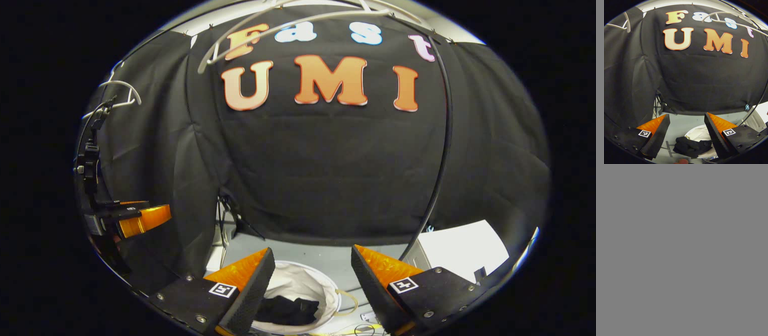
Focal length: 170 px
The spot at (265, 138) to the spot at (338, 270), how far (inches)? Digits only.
41.5
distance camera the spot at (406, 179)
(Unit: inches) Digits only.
31.1
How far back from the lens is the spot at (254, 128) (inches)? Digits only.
35.2
